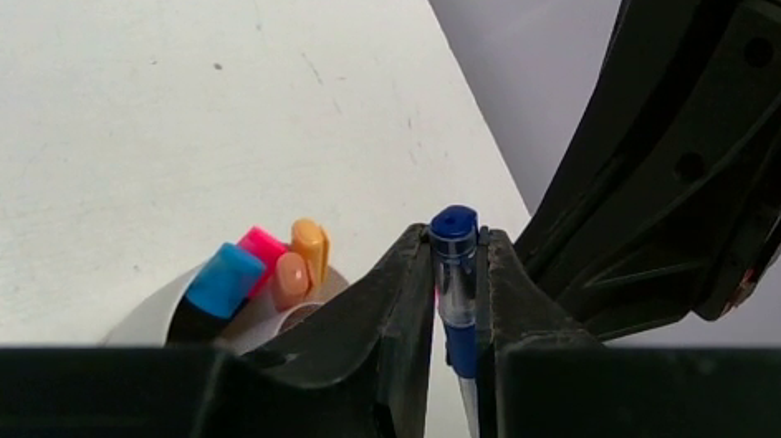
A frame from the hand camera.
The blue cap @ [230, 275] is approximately 2.5 cm in width.
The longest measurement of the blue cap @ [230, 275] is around 3.6 cm.
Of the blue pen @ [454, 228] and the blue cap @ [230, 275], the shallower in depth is the blue pen.
